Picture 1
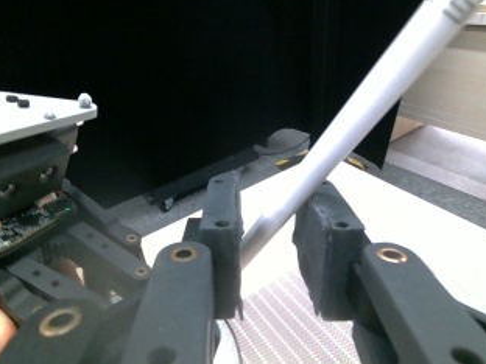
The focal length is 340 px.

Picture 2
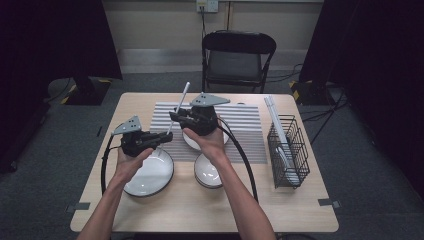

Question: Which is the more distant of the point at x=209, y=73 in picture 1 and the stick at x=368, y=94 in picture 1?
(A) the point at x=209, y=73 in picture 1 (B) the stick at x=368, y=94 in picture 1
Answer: A

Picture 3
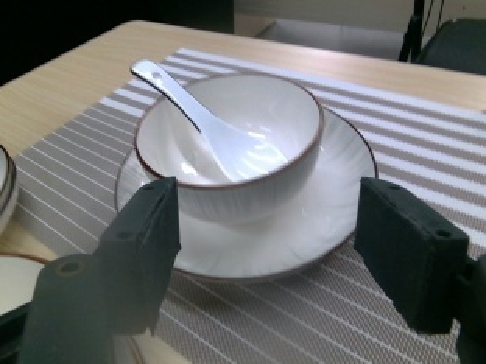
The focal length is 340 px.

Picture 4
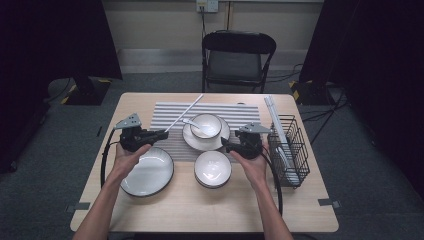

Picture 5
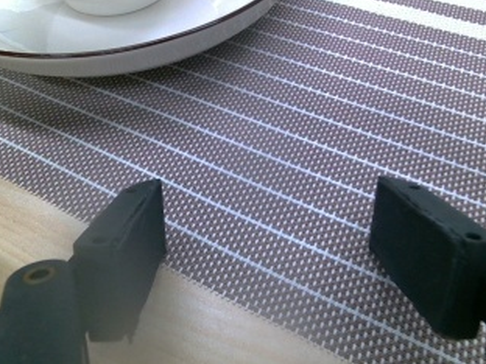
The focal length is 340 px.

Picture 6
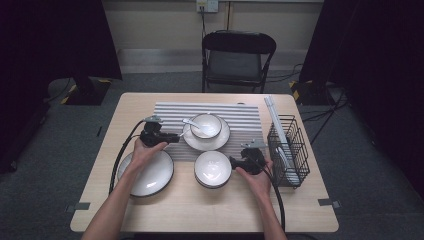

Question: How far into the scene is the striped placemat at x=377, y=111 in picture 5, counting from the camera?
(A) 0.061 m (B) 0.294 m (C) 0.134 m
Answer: C

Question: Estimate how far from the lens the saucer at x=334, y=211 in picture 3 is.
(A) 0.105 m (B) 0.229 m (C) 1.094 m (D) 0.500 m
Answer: B

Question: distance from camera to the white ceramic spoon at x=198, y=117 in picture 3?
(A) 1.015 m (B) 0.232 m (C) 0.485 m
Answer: B

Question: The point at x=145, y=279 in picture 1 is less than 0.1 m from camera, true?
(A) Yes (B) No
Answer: B

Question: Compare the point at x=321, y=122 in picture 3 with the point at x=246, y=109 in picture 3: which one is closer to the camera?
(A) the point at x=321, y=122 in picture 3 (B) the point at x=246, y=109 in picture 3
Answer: A

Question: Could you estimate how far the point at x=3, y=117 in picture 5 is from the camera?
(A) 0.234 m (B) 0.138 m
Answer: B

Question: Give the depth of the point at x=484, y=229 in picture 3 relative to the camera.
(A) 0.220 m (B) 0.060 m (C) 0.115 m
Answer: A

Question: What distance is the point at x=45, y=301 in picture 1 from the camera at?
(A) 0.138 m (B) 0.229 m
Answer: A

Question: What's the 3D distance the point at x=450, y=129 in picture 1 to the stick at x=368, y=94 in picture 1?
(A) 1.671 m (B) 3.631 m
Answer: A

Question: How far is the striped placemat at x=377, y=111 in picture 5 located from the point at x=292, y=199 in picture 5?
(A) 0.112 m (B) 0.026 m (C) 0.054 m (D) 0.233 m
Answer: C

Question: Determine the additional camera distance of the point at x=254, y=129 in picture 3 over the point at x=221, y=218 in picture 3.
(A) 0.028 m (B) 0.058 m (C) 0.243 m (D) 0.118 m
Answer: B

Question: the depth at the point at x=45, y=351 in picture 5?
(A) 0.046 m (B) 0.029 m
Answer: A

